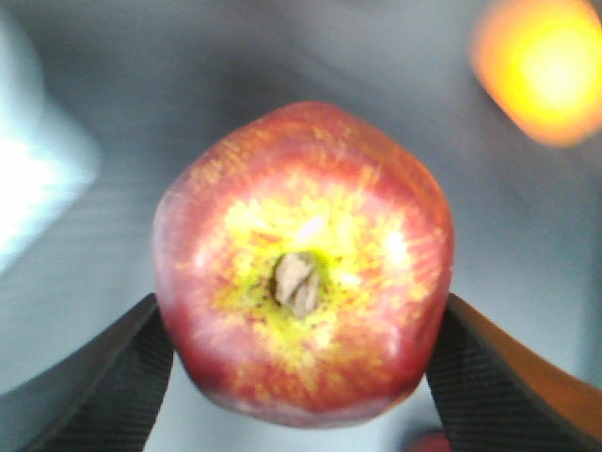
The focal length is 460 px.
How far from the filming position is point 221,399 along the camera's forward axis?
9.8cm

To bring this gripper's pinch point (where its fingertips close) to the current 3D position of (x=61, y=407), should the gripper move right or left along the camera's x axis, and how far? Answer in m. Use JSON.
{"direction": "left", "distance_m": 0.036}

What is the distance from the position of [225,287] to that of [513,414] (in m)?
0.05

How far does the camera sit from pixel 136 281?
12.76 inches

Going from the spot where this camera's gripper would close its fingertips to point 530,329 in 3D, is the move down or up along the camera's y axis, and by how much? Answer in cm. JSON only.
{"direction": "down", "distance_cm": 5.3}

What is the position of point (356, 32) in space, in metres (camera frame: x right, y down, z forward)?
(0.041, -0.138, 0.363)

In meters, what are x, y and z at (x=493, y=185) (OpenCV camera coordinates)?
(0.140, -0.018, 0.349)

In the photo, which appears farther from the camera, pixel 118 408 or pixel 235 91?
pixel 235 91

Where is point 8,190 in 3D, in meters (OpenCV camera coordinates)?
(-0.165, -0.011, 0.264)

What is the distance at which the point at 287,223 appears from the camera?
9.7cm

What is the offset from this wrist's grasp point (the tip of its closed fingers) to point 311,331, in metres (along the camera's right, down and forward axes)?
(0.002, -0.005, -0.025)

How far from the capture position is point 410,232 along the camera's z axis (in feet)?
0.32

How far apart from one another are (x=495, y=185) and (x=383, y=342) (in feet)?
0.95

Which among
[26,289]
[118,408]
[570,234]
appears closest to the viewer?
[118,408]

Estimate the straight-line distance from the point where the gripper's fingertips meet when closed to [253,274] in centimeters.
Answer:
3.0

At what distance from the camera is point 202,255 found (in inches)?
3.81

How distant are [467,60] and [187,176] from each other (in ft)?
1.04

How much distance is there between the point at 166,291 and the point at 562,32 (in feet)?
1.07

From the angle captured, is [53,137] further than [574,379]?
Yes

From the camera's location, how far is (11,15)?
1.145 ft

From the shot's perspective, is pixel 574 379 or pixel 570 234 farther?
pixel 570 234

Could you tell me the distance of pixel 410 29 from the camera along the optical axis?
36.5 cm

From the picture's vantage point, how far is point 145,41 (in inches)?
13.88

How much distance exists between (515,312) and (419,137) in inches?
5.63

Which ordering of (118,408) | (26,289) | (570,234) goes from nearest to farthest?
(118,408)
(26,289)
(570,234)

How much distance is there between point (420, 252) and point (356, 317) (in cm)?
2.0

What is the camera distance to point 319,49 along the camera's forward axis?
360 millimetres
